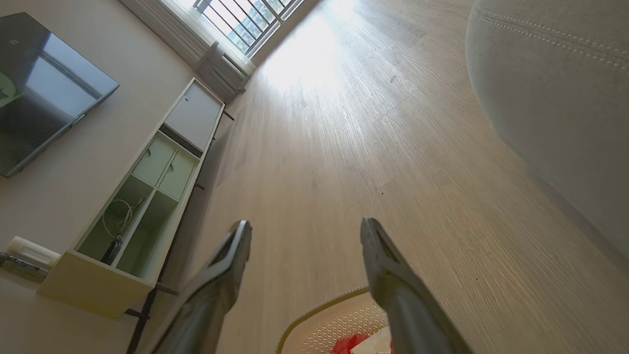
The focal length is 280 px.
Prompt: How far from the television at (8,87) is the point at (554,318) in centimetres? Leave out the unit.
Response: 239.8

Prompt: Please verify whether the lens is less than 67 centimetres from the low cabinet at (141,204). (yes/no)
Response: no

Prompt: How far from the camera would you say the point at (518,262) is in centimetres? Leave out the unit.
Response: 46.3

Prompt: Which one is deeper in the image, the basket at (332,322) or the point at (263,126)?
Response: point at (263,126)

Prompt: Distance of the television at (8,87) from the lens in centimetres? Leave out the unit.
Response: 140.0

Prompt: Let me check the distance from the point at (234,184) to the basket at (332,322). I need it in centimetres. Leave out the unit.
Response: 131.6

